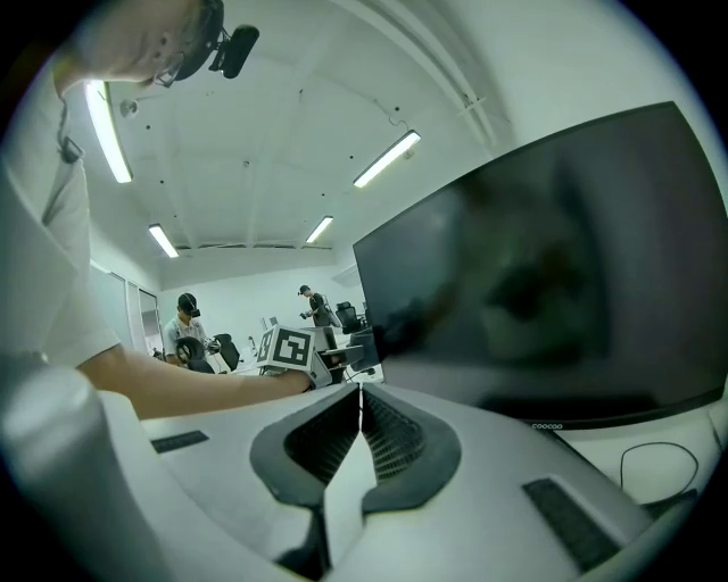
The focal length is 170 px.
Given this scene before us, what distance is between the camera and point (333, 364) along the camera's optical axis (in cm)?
28.2

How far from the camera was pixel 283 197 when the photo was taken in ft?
9.570

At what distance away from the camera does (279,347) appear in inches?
8.81

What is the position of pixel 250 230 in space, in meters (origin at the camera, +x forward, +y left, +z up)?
(3.457, 2.625, 1.608)

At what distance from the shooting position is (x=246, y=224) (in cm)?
330.9

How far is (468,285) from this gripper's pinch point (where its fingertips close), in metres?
0.187

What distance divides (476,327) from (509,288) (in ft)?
0.217

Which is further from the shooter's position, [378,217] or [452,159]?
[378,217]

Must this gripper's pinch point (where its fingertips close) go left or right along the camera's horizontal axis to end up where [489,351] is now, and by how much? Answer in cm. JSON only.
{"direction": "right", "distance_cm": 17.3}

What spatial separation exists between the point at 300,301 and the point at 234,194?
3.029 metres

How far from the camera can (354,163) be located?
250.9cm

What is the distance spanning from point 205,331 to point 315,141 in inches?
173.92

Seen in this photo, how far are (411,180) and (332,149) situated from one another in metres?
1.587

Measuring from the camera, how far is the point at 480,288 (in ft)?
0.629

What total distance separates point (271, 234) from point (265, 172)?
2279mm

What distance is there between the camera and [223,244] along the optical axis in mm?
3548

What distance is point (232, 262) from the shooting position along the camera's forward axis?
150.11 inches

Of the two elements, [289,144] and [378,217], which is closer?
[289,144]

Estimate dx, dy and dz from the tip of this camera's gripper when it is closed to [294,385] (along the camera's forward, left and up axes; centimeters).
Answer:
(12.6, 9.7, -7.8)

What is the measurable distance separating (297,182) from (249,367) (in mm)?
3025

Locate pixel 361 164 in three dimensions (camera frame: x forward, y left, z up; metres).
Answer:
(2.551, 0.034, 2.346)

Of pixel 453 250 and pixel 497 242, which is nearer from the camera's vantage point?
pixel 497 242

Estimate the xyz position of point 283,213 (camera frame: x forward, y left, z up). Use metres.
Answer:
(3.422, 1.774, 1.920)

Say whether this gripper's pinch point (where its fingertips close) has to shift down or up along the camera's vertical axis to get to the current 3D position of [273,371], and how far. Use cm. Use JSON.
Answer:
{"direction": "down", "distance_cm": 5.8}

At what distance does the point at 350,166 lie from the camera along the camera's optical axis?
2575 mm

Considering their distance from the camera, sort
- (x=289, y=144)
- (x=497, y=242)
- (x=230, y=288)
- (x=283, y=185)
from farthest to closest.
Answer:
1. (x=230, y=288)
2. (x=283, y=185)
3. (x=289, y=144)
4. (x=497, y=242)

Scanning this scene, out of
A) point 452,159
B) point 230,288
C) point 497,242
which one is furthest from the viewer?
point 230,288
